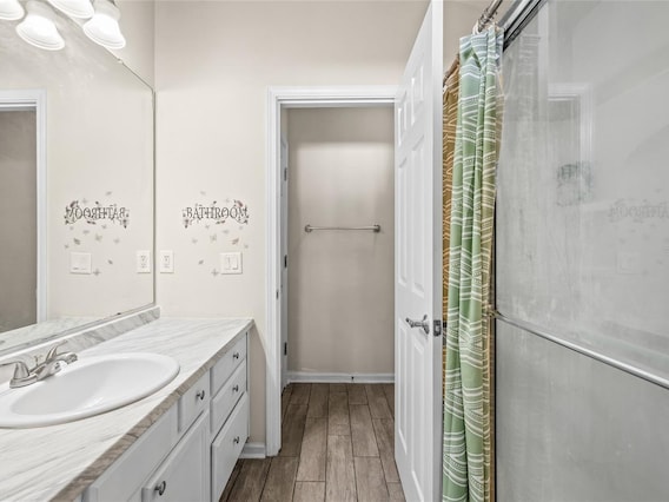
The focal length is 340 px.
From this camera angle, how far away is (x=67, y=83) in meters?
1.36

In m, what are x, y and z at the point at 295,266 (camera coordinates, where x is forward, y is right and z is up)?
(3.09, -0.36, -0.14)

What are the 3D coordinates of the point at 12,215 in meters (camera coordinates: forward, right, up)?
(1.13, -1.08, 0.12)

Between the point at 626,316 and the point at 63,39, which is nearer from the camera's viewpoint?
the point at 626,316

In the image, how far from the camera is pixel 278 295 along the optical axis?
2031 millimetres

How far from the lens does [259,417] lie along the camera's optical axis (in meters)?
1.99

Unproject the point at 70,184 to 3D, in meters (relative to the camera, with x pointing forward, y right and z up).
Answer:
(1.37, -1.07, 0.27)

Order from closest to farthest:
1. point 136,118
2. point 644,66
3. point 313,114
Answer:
1. point 644,66
2. point 136,118
3. point 313,114

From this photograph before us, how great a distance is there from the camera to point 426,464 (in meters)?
1.27

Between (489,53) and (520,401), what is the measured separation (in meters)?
1.21

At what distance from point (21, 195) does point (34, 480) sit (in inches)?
38.0

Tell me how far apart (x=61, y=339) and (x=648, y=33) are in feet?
6.44

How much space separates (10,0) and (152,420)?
4.62 feet

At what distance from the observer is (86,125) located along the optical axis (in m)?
1.46

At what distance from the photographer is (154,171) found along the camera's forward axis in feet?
6.51

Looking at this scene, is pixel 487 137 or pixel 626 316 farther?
pixel 487 137

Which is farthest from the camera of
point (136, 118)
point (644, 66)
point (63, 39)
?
point (136, 118)

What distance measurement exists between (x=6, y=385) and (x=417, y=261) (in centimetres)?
144

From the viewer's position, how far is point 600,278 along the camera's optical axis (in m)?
0.85

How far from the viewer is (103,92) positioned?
1.56m

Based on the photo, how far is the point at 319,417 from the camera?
245 centimetres

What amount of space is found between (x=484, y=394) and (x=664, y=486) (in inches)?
21.0

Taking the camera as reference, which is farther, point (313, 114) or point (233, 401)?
point (313, 114)
